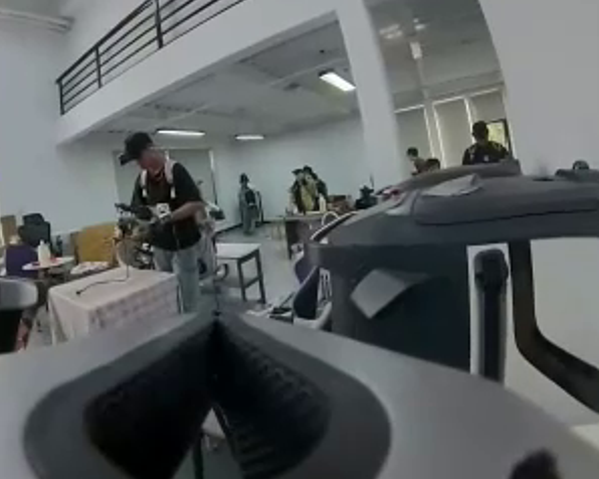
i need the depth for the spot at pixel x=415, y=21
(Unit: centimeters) 249.7 centimeters
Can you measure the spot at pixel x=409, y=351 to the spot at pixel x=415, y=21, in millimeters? 3094 millimeters
